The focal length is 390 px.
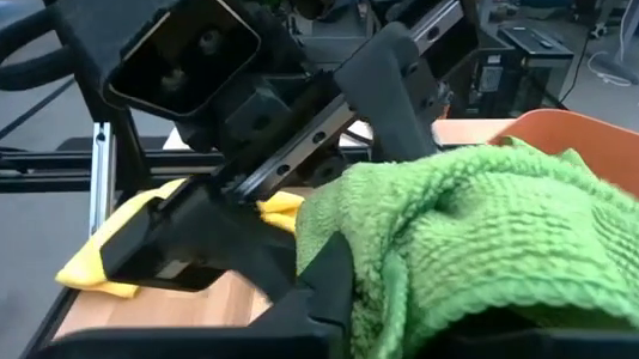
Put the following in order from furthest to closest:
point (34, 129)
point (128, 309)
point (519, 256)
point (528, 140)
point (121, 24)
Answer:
point (34, 129), point (528, 140), point (128, 309), point (121, 24), point (519, 256)

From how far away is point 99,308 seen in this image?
0.395 m

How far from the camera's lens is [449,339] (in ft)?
0.195

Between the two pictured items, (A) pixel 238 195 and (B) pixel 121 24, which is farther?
(A) pixel 238 195

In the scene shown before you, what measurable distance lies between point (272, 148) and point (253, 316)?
0.880ft

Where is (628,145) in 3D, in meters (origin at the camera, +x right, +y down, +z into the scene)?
(0.345, -0.038, 0.416)

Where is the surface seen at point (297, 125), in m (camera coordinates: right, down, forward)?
(-0.009, -0.022, 0.160)

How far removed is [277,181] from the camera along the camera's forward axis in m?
0.167

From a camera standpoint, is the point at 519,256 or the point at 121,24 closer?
the point at 519,256

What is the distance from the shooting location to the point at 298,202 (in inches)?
17.31

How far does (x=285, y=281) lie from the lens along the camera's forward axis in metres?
0.134

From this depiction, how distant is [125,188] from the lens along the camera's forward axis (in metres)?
0.524

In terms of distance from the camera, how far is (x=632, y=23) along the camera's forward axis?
8.980 feet

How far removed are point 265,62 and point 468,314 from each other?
121 millimetres

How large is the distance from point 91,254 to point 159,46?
0.360 m

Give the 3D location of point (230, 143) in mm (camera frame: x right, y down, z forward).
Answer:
(-36, -15, 158)

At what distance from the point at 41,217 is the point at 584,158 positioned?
199.1 cm

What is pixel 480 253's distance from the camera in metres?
0.053

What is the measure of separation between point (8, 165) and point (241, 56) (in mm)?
594

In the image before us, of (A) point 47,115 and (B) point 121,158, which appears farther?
(A) point 47,115

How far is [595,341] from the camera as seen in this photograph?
35mm

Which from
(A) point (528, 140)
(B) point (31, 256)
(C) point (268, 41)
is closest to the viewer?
(C) point (268, 41)
